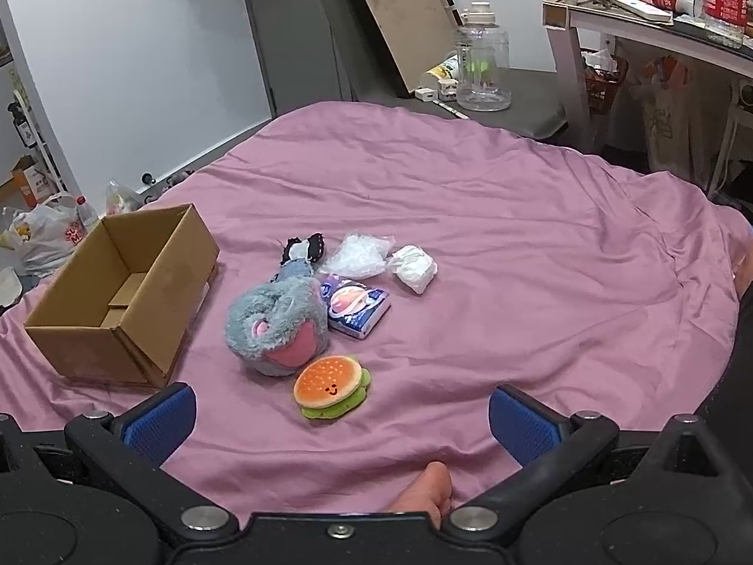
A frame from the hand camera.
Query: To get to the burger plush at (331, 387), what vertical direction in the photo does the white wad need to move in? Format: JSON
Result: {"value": "down"}
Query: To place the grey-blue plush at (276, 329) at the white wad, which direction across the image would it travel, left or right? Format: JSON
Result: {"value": "right"}
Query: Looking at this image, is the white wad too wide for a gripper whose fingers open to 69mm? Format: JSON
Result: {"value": false}
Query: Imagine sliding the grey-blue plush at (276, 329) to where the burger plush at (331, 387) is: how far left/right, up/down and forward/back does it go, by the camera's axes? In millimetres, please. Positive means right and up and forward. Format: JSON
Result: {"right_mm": 46, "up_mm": -45, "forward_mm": -18}
